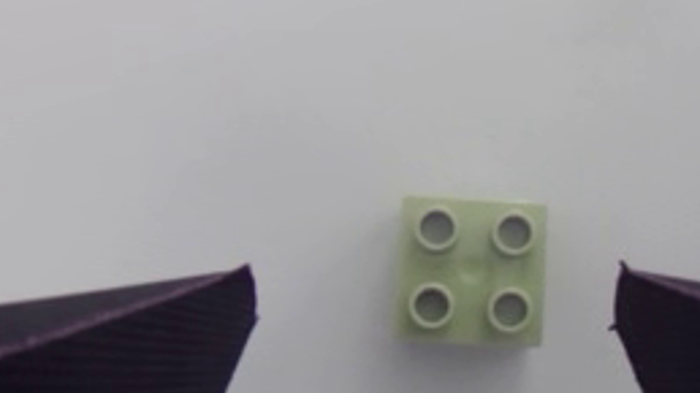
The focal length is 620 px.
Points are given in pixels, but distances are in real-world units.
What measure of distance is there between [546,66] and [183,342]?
0.373ft

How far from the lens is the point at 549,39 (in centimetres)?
15.3

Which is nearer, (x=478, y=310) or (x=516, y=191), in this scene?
(x=478, y=310)

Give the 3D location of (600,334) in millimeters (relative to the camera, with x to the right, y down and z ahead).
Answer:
(60, 35, 138)

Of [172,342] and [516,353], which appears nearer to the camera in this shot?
[172,342]

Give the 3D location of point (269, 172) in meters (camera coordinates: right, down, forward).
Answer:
(-0.021, -0.006, 0.157)

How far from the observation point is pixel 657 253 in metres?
0.14

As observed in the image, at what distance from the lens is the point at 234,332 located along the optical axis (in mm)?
105

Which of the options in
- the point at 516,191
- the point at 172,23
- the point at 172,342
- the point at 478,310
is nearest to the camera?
the point at 172,342

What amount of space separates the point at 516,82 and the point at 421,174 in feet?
0.11

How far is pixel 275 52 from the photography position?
16.2 centimetres

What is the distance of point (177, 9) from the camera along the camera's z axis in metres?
0.17

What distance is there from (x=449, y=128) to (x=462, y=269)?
4.1 centimetres

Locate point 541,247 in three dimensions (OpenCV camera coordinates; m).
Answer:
(0.040, 0.011, 0.126)

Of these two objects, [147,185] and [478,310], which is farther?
[147,185]

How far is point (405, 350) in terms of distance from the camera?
0.473 feet

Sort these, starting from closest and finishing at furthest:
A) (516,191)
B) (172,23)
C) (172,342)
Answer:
1. (172,342)
2. (516,191)
3. (172,23)

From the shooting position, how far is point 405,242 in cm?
12.9

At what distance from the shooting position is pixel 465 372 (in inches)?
5.55

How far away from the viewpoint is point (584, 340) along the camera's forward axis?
13.8 centimetres

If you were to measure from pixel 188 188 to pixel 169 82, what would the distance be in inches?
1.22

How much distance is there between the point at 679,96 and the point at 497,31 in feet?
0.17
